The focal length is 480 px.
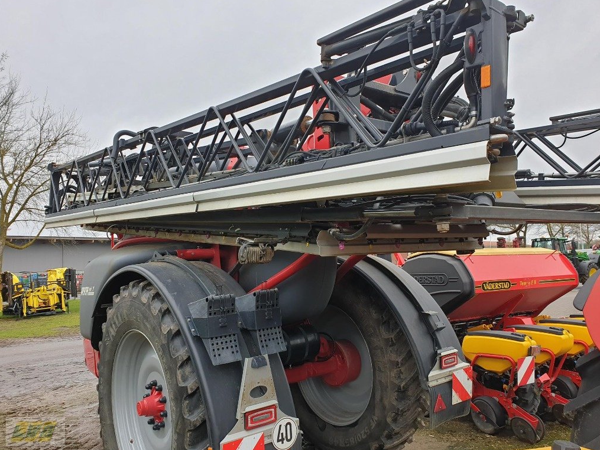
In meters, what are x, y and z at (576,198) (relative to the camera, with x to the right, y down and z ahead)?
(2.06, -0.20, 3.58)

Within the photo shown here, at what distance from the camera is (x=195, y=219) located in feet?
11.2

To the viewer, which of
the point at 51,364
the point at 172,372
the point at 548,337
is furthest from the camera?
the point at 51,364

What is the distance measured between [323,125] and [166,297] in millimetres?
1308

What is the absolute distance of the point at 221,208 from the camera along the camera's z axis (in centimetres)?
267

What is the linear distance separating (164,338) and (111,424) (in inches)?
45.5

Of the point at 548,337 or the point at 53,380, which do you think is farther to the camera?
the point at 53,380

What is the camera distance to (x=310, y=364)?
3656 mm

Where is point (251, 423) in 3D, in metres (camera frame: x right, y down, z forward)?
(-0.24, 0.98, 2.37)

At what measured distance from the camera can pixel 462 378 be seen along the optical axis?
323cm

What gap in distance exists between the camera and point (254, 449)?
2.34 m

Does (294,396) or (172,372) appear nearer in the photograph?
(172,372)

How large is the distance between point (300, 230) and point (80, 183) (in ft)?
10.6

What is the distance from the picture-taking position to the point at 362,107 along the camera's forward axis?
348 cm

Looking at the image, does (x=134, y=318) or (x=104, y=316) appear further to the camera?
(x=104, y=316)

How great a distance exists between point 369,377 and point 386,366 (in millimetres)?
288

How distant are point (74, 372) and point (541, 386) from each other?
6.58 meters

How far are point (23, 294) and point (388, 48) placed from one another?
1686 centimetres

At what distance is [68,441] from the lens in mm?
4454

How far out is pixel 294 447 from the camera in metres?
2.47

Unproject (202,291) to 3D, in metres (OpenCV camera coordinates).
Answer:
(-0.56, 0.38, 2.77)

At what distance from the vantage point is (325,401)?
3965 millimetres

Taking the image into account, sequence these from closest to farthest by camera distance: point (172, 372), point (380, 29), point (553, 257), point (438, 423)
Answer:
point (380, 29) < point (172, 372) < point (438, 423) < point (553, 257)
